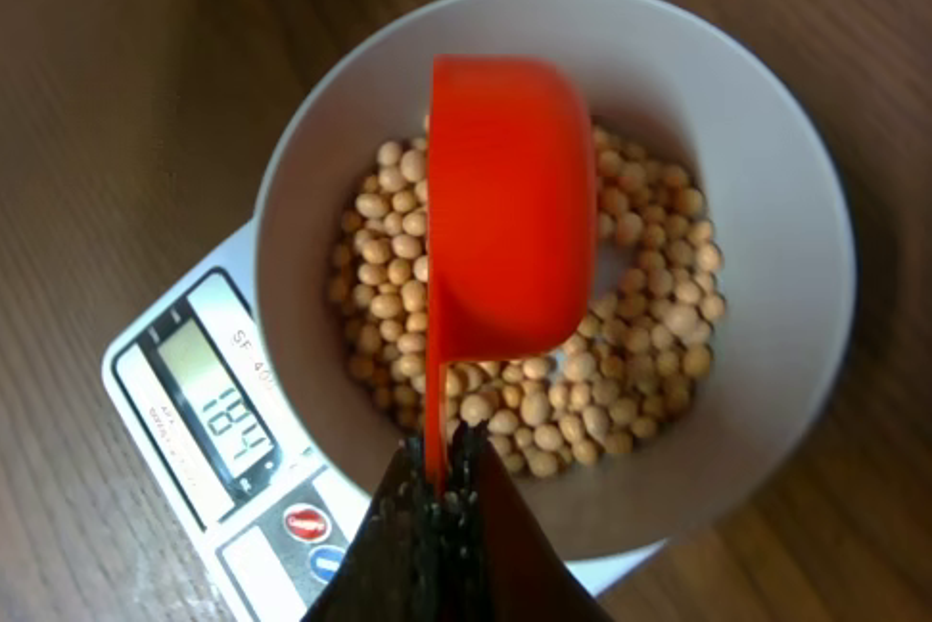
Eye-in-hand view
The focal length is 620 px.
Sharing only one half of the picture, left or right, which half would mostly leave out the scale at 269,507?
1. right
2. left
1.

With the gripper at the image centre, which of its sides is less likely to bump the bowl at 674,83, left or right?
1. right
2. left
2.

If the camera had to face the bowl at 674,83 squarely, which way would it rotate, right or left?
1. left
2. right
2.

